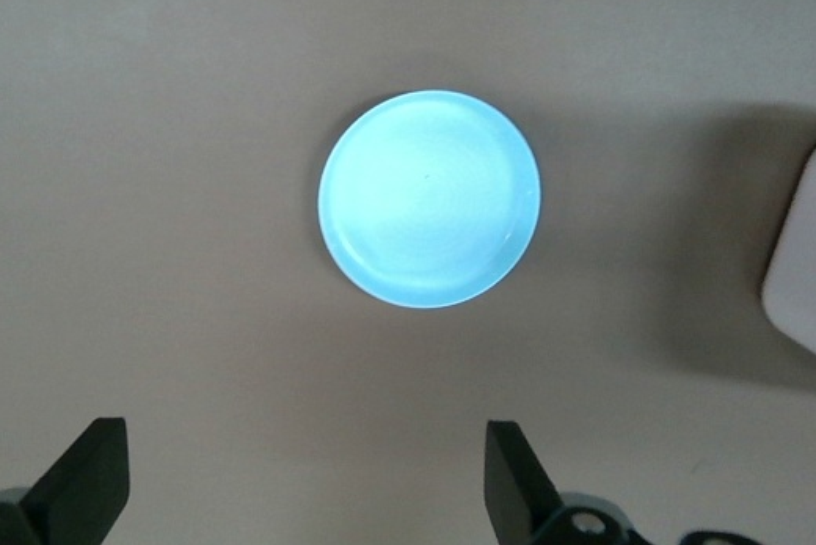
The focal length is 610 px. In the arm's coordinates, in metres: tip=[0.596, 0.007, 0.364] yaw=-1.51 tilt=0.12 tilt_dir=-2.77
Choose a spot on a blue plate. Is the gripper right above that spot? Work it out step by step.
Blue plate: pixel (429, 200)
Spot straight below the gripper: (315, 211)
Offset right in the picture ≈ 0.098 m
Offset up in the picture ≈ 0.007 m
Picture right, in the arm's axes = (cos(yaw), sin(yaw)) = (cos(-1.51), sin(-1.51)) = (0.061, -0.998)
Picture up, in the arm's axes = (-sin(yaw), cos(yaw)) = (0.998, 0.061)
Move = offset right × picture right + offset up × picture up = 0.098 × (0.061, -0.998) + 0.007 × (0.998, 0.061) = (0.013, -0.097) m
New position = tip + move = (0.596, 0.007) + (0.013, -0.097) = (0.609, -0.090) m
Length of the move = √(0.013² + (-0.097)²) = 0.098 m
Lined up (within 0.02 m)? 0.098 ≥ 0.02, so no
